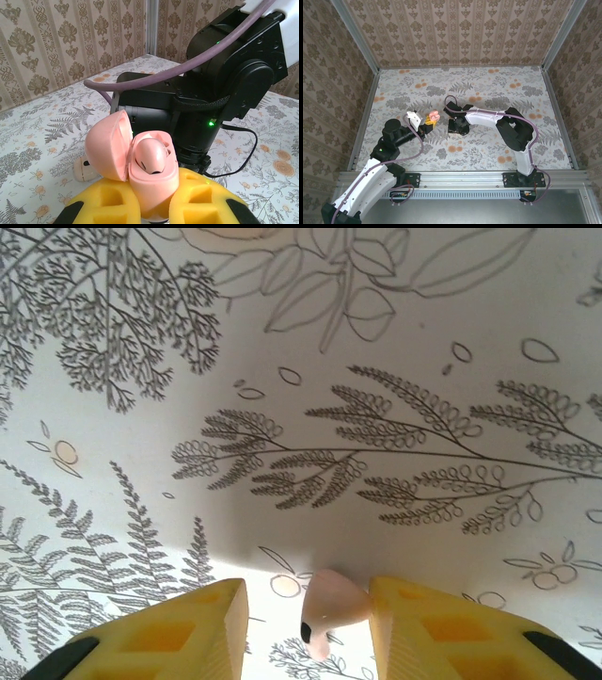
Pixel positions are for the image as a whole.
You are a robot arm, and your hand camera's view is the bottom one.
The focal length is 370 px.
From the camera, how far is the earbud at pixel (x=334, y=606) in centimeters? -> 9
